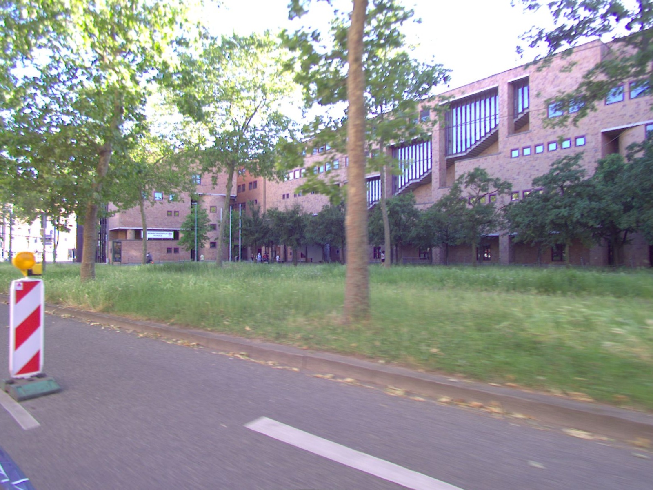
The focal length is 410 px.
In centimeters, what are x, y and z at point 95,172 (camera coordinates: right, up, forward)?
(-771, 235, 1325)

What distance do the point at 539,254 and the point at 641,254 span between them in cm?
793

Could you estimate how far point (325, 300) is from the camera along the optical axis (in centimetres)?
879

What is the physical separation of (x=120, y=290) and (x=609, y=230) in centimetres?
3501

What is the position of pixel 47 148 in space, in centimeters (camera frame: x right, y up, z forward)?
(-959, 322, 1359)

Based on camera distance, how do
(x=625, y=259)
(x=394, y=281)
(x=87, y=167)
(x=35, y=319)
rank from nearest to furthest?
1. (x=35, y=319)
2. (x=87, y=167)
3. (x=394, y=281)
4. (x=625, y=259)

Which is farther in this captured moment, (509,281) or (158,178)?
(158,178)

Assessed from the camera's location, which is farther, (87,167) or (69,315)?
(87,167)

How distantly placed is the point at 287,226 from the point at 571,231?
900 inches

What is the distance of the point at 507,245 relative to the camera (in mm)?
44037

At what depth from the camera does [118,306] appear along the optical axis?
29.3ft

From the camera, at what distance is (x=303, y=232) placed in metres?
39.6

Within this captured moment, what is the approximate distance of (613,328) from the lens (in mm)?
5168

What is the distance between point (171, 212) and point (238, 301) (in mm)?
70617

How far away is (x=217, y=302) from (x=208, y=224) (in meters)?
60.2

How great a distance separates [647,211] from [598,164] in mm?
16585

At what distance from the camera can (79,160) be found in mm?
14046

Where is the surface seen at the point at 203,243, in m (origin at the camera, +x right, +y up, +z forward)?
(-23.28, 0.16, 76.22)

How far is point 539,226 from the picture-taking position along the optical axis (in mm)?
26735

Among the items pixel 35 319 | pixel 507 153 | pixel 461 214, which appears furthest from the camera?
pixel 507 153

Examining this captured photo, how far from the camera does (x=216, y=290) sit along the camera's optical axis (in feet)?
32.1

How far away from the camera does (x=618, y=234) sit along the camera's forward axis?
32.6 meters

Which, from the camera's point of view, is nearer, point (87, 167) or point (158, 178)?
point (87, 167)
